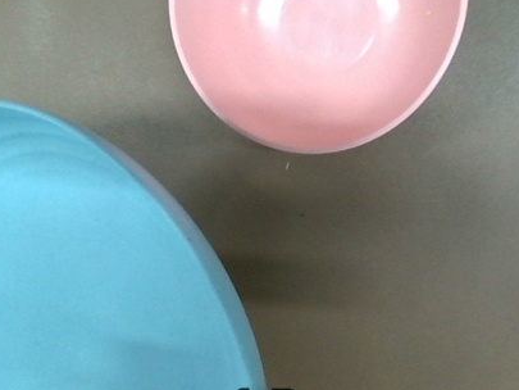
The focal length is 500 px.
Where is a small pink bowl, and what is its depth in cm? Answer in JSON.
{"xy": [321, 30], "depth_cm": 26.9}
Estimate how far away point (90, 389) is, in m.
0.215
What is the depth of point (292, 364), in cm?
32.6
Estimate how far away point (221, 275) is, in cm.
15.1
